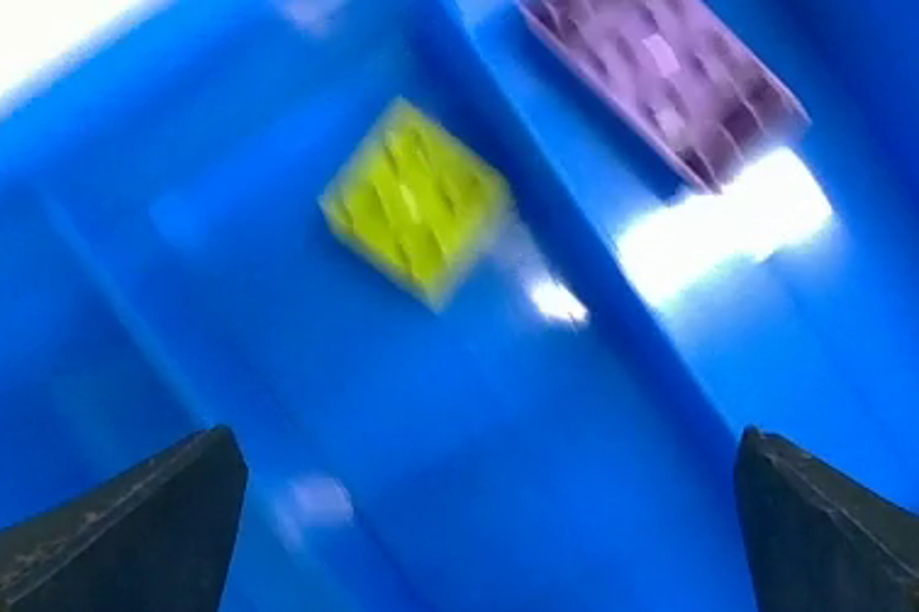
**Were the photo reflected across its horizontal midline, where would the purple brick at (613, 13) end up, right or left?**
Right.

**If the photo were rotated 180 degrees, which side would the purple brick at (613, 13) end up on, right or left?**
Left.

